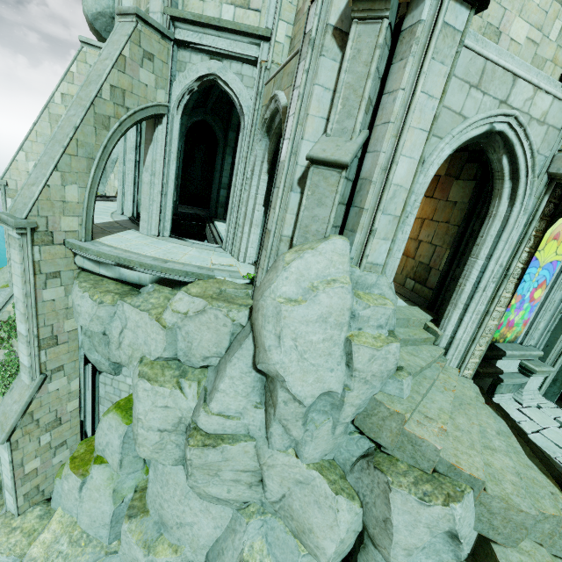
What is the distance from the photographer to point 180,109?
9.80 m

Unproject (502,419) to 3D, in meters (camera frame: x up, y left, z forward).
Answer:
(-3.40, -5.46, 6.91)

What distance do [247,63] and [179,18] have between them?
2.30 meters

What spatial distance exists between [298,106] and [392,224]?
2956mm

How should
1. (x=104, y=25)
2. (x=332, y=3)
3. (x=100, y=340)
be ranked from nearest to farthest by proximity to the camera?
(x=332, y=3) < (x=100, y=340) < (x=104, y=25)

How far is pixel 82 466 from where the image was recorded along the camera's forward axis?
28.7 feet

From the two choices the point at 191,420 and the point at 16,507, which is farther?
the point at 16,507

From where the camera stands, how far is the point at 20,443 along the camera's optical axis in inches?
349

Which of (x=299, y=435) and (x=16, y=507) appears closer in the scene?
(x=299, y=435)

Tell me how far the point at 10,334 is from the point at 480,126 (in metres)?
19.9

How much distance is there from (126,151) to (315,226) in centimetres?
1112

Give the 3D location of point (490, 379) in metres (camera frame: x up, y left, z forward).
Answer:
(-2.91, -6.18, 8.29)

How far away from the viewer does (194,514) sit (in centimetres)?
755

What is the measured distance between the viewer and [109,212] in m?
13.3

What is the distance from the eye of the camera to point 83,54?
11.0 meters

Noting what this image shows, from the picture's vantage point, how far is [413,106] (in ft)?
15.1

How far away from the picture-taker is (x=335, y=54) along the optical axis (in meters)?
5.23

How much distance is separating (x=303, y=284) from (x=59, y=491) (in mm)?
11722

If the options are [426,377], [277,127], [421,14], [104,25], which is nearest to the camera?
[421,14]

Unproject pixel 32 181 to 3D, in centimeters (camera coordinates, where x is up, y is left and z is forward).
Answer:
(263, 656, 741)

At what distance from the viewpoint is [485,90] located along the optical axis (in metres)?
5.14

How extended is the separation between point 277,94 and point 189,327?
6124 millimetres

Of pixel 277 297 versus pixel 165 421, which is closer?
pixel 277 297
